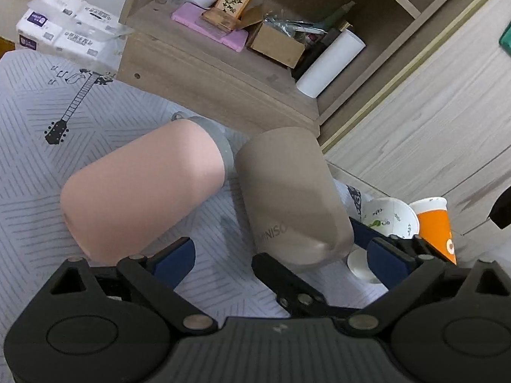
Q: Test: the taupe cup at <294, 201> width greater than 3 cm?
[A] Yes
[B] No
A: A
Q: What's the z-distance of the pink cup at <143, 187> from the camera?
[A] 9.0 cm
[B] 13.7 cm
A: B
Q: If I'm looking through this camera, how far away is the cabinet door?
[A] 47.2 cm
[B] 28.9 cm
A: A
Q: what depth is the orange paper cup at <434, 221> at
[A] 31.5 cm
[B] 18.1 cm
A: A
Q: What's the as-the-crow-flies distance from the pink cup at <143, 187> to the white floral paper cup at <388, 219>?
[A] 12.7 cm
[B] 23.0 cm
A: B
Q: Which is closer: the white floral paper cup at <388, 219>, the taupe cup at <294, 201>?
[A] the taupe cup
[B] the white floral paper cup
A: A
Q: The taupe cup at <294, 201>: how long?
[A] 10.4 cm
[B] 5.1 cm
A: A
